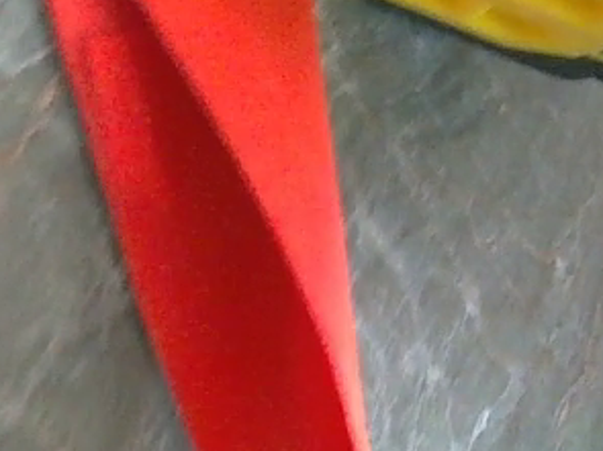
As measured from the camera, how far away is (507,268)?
15.4 centimetres

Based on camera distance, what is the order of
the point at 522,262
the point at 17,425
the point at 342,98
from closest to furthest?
1. the point at 17,425
2. the point at 342,98
3. the point at 522,262

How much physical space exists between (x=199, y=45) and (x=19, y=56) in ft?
0.067

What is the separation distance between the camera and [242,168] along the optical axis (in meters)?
0.098

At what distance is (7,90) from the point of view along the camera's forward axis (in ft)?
0.285

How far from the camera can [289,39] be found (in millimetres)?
109

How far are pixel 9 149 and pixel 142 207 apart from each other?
0.049 feet

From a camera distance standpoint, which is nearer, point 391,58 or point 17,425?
point 17,425

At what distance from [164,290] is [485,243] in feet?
0.244

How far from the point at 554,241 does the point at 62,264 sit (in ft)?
0.370

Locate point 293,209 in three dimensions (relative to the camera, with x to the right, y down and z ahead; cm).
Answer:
(-0.1, -0.2, 10.3)

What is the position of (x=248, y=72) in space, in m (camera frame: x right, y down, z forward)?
(-0.006, -0.019, 0.103)

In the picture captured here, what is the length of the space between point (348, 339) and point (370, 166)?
0.102 feet

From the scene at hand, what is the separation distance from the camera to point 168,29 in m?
0.095

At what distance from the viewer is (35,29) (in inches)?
3.54

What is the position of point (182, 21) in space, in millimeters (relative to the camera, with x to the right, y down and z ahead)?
(-13, -23, 97)

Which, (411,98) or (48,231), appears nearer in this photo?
(48,231)

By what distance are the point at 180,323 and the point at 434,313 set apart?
0.055 metres

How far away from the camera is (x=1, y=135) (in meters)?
0.086

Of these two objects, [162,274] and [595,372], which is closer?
[162,274]

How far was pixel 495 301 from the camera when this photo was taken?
5.89 inches

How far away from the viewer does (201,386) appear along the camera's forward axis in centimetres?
9.5

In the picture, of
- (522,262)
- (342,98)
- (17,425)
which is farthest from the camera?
(522,262)
